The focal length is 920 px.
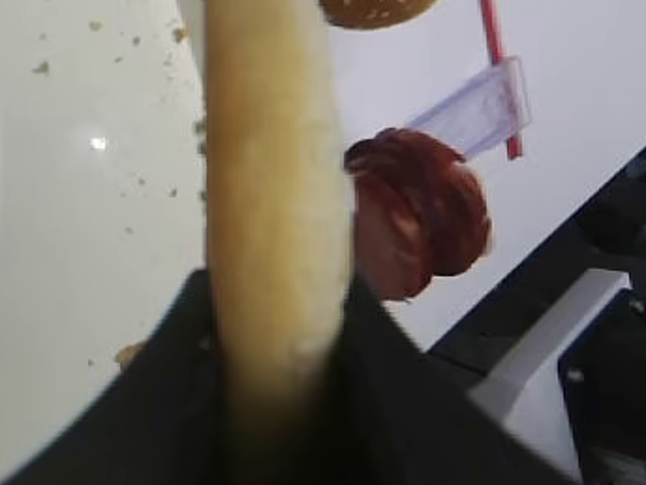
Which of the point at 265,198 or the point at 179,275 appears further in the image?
the point at 179,275

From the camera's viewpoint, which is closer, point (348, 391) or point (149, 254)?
point (348, 391)

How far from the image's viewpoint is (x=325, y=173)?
99 millimetres

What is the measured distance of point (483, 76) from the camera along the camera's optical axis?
17.91 inches

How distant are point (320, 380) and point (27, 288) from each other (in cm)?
20.3

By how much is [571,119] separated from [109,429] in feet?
1.581

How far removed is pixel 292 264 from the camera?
0.097m

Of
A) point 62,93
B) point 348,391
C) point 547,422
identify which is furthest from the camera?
point 547,422

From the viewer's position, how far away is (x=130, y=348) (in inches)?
12.40

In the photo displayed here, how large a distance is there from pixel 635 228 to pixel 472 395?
954 millimetres

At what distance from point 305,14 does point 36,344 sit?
8.26 inches

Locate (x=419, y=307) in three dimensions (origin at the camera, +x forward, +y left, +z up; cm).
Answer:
(44.1, -4.5, -3.0)

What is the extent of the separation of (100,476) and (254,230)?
0.032 meters

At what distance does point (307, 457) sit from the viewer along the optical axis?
104mm

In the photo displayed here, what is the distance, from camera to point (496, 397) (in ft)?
1.584

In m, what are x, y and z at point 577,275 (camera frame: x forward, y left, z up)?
(0.551, -0.147, -0.018)

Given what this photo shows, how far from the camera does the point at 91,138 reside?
11.45 inches

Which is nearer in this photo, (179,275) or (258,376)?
(258,376)

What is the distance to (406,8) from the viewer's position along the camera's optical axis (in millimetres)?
295

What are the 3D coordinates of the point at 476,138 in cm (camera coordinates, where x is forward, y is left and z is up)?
(45.3, -7.5, 5.1)

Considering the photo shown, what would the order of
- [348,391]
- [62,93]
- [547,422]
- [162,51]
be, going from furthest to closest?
[547,422]
[162,51]
[62,93]
[348,391]

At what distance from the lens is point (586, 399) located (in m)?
0.501
